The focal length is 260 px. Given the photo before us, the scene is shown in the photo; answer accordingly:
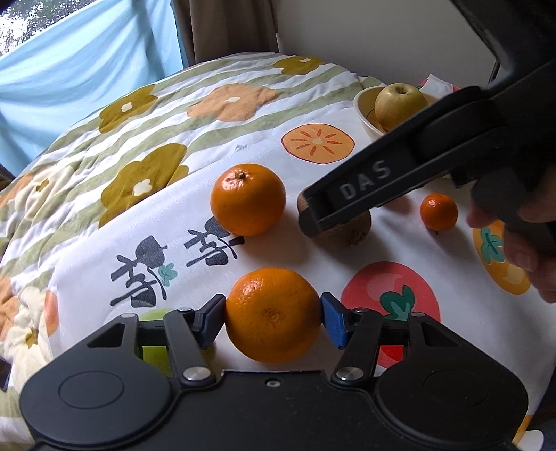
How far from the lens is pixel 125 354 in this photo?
64 mm

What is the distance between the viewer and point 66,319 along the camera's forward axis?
7.03 inches

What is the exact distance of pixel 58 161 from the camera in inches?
26.74

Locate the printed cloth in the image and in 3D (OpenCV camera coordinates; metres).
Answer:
(399, 243), at (0.108, 0.002, 0.203)

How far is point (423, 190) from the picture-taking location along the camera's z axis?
0.770 feet

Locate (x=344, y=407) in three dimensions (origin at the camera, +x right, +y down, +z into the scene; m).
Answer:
(0.017, 0.039, 0.050)

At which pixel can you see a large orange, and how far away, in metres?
(273, 314), 0.121 metres

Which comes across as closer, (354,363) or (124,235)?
(354,363)

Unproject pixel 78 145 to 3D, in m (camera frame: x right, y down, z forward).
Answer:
(-0.735, -0.359, 0.723)

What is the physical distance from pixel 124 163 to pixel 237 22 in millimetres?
1082

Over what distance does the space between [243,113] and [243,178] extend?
23.11 inches

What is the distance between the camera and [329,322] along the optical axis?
119 millimetres

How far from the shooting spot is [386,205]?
22.6 cm

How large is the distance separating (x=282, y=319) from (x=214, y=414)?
75mm

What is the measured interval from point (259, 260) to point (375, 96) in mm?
287

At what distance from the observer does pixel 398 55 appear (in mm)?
736

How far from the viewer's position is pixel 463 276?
0.179 m

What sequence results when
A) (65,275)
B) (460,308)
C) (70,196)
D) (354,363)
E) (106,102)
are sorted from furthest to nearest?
(106,102) → (70,196) → (65,275) → (460,308) → (354,363)

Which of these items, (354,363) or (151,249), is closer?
(354,363)
